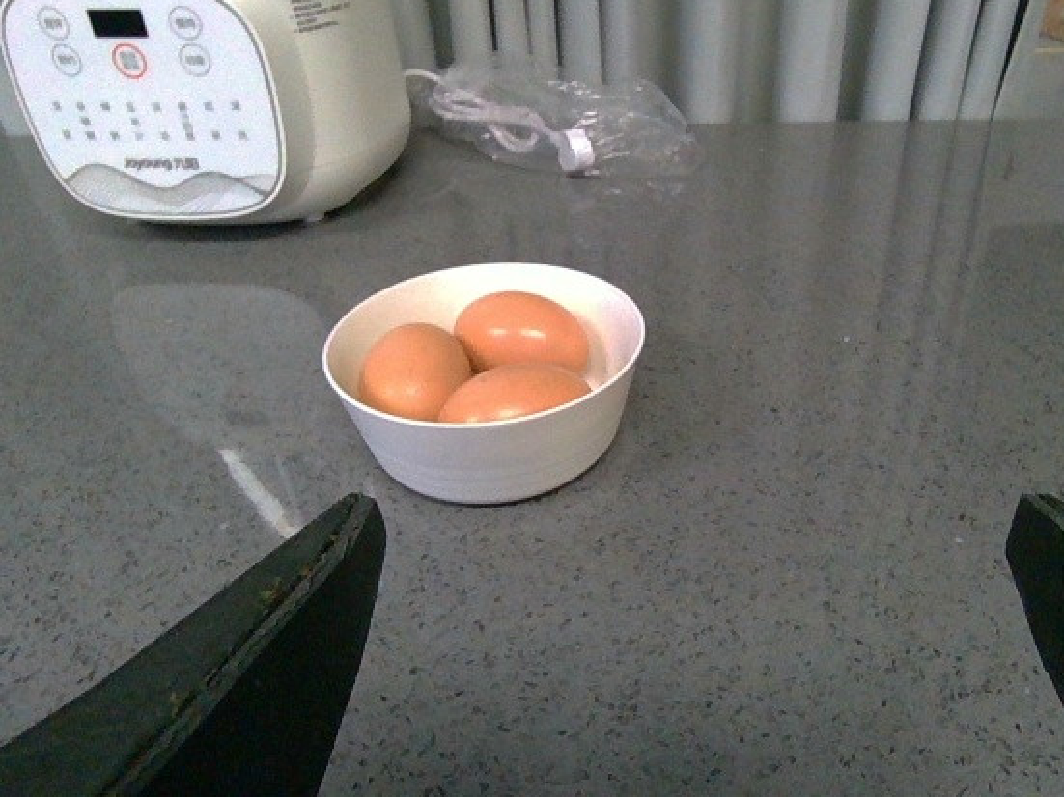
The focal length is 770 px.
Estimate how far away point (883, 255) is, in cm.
45.8
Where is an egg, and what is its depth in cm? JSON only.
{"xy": [414, 367], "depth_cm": 28.1}
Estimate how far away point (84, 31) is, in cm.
40.9
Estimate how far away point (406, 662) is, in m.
0.222
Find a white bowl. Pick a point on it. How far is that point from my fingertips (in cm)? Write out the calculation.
Where the fingertips would meet: pixel (679, 515), depth ≈ 10.0 cm
White bowl: pixel (499, 460), depth ≈ 25.3 cm
Forward = object depth - fingertip depth = 25.3 - 10.0 = 15.3 cm
Right of the fingertips ≈ -4.7 cm
Down from the fingertips ≈ 1.6 cm
Straight-line distance = √(forward² + right² + down²) = √(15.3² + (-4.7)² + 1.6²) = 16.1 cm
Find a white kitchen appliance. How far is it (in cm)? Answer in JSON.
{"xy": [199, 26], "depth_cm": 40.7}
